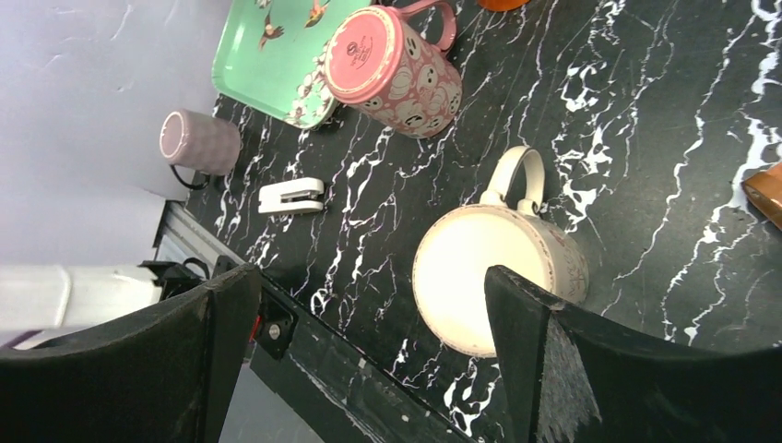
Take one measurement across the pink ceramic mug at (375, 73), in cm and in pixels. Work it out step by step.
Physical size ≈ 12.3 cm
Opposite edges: (326, 78), (452, 66)
Size in pixels = √((452 - 326)² + (78 - 66)²) = 127 px
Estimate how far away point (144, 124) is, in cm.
65.7
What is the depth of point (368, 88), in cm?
32.8
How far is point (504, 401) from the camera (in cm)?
35.5
